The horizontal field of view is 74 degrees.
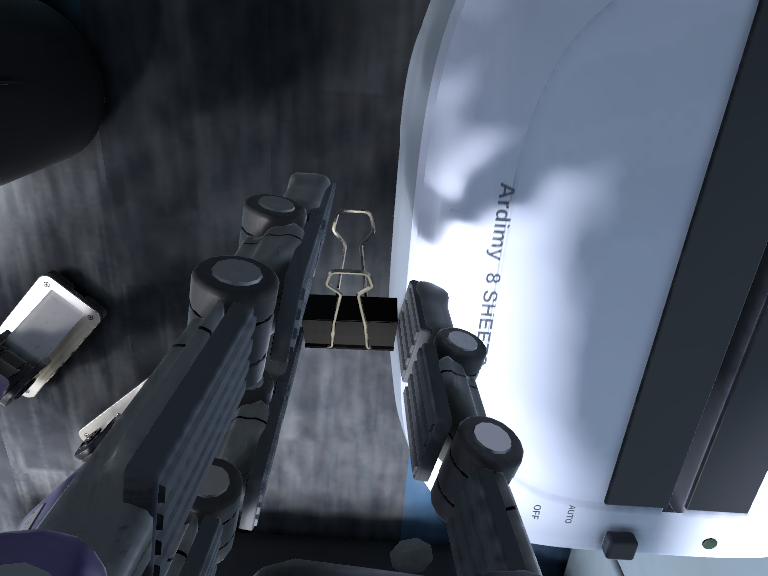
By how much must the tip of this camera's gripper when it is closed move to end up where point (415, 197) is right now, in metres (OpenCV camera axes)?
(0.022, -0.053, 0.074)

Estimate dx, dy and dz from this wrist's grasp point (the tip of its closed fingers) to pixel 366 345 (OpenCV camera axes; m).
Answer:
(0.002, 0.008, 0.027)

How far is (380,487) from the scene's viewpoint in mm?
877

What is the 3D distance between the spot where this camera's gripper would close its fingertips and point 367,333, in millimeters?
21

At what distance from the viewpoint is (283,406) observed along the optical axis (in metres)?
0.144

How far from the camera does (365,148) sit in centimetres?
65.5

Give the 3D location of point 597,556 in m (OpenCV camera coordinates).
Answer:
(0.333, 0.419, 0.794)

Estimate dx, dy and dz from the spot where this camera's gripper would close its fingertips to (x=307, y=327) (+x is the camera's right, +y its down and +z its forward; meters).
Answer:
(-0.018, 0.001, 0.019)

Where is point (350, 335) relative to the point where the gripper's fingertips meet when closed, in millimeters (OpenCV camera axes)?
(-3, 5, 23)

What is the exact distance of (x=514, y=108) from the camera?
0.198 meters

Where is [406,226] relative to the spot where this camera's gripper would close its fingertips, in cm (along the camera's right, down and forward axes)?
(1.9, -4.2, 9.2)

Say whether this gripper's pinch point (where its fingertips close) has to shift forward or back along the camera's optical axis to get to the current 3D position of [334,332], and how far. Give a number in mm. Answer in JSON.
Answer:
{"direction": "forward", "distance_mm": 20}

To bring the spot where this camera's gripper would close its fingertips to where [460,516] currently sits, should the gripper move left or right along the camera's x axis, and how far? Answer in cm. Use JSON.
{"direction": "right", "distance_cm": 2.4}

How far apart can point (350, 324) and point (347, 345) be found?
0.016 metres

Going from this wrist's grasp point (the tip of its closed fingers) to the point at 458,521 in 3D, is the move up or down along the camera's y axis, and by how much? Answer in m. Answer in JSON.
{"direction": "down", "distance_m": 0.036}

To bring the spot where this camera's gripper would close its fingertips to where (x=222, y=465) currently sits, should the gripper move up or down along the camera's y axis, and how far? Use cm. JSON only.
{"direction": "down", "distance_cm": 2.9}

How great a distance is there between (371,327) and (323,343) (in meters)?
0.022

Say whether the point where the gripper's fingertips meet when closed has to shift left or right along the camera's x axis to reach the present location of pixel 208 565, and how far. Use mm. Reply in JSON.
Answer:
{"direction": "left", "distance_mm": 27}

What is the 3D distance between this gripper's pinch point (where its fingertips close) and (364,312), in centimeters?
1.8

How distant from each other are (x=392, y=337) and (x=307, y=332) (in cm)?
3.0
